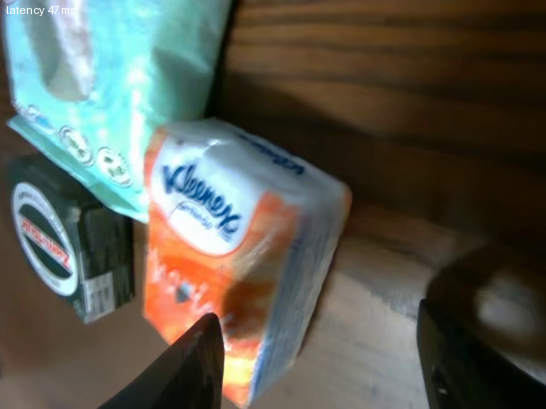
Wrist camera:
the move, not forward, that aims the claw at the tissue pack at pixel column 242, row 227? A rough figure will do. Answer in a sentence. Pointing the fingers straight at the tissue pack at pixel column 242, row 227 calls for a shift of 1 centimetre to the left and 3 centimetres up.
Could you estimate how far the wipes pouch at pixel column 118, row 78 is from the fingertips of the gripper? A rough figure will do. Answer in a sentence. The gap from the gripper tips to the wipes pouch at pixel column 118, row 78 is around 8 centimetres.
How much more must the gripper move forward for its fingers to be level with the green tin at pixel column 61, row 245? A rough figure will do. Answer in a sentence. The fingertips would come level with the green tin at pixel column 61, row 245 after a forward move of 6 centimetres.
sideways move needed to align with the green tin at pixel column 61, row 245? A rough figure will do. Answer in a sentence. In the left-right direction, the green tin at pixel column 61, row 245 is displaced from the claw by 11 centimetres to the left.
